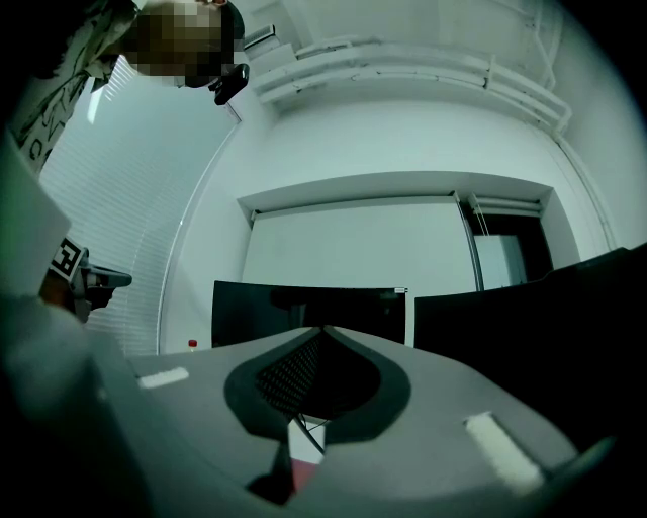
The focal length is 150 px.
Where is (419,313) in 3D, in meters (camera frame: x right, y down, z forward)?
(0.164, 0.101, 0.230)

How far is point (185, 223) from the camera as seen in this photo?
0.58 m

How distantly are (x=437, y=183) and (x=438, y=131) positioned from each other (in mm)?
426

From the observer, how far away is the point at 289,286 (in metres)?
0.39

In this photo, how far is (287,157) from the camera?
2.918ft

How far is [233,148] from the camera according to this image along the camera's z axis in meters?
0.80

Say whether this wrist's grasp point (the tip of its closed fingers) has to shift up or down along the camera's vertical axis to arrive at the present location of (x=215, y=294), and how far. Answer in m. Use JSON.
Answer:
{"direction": "down", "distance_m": 0.090}

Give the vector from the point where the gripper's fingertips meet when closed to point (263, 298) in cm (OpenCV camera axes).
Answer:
(-16.5, 7.2, 30.1)

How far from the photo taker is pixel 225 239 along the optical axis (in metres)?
0.81

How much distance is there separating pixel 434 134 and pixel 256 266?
4.412 feet

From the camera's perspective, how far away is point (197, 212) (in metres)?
0.63

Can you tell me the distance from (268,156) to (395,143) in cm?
85.6

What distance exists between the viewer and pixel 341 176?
704 millimetres

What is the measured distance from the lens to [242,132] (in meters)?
0.85

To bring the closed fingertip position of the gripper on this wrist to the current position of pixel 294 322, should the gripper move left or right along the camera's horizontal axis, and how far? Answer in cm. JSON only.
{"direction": "left", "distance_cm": 6.7}

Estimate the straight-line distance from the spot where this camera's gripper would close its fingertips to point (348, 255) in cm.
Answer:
63.2

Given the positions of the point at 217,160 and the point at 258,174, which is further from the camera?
the point at 258,174

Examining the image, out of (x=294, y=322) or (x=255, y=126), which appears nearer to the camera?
(x=294, y=322)

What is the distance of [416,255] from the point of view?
0.64 m

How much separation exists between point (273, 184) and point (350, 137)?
0.56 meters

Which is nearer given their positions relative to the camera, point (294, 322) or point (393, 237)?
point (294, 322)

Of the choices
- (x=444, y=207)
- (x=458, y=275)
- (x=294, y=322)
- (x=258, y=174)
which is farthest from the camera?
(x=258, y=174)

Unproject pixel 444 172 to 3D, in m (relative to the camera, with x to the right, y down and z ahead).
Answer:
(0.581, -0.397, 0.573)

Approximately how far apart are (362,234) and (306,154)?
1.994 ft

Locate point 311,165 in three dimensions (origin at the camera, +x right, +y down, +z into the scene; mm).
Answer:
(-68, -505, 792)

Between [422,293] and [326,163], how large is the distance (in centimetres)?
80.8

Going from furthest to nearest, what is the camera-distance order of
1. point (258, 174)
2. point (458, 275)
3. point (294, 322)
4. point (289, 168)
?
1. point (258, 174)
2. point (289, 168)
3. point (458, 275)
4. point (294, 322)
